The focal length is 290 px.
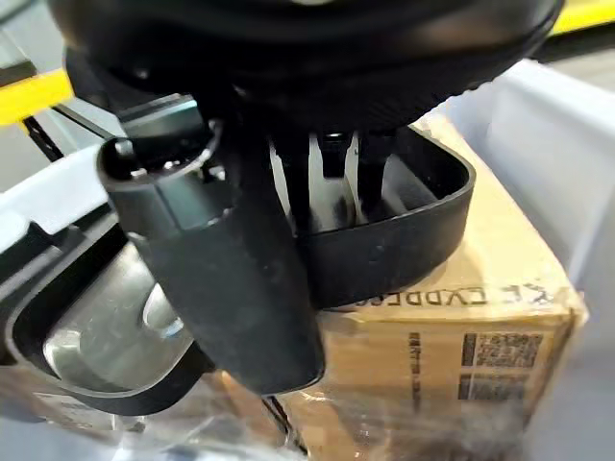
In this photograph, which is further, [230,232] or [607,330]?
[607,330]

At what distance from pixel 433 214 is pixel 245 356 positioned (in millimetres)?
76

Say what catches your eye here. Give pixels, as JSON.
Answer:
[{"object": "cardboard carton", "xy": [451, 317]}]

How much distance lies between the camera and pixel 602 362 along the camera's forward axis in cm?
11.8

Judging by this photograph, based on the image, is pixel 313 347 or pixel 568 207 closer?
pixel 313 347

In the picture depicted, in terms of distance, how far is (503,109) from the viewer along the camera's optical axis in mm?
185

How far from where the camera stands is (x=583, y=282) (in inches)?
4.89

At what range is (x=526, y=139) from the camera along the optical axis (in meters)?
0.165

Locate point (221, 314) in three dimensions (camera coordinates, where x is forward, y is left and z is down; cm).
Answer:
(7.2, 2.1, 1.8)

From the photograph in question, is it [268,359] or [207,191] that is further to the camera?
[268,359]

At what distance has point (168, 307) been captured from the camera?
0.633 ft

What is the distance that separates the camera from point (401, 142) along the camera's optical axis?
164 millimetres

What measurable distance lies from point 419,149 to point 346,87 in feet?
0.367

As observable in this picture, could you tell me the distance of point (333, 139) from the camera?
100mm

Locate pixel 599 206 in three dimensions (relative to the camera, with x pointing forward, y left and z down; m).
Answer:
(0.117, -0.119, -0.014)

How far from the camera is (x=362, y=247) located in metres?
0.101

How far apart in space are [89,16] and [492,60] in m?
0.065
